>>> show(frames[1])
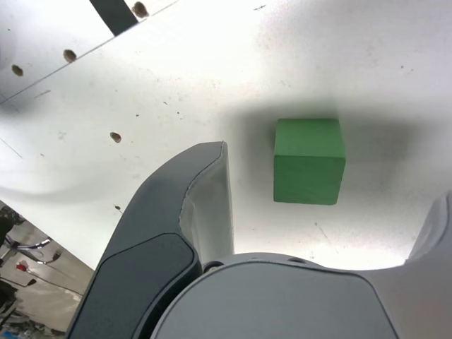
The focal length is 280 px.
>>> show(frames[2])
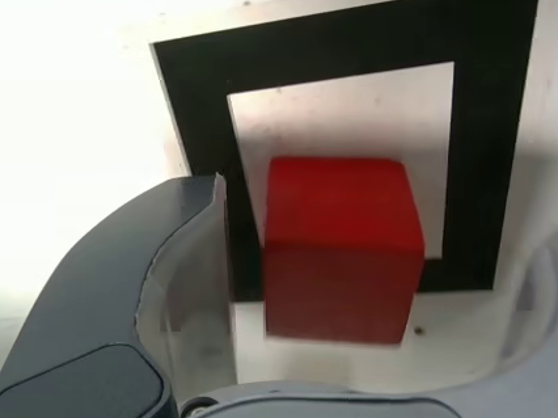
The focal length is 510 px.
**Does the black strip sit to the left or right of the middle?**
right

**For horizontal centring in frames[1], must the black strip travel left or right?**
right

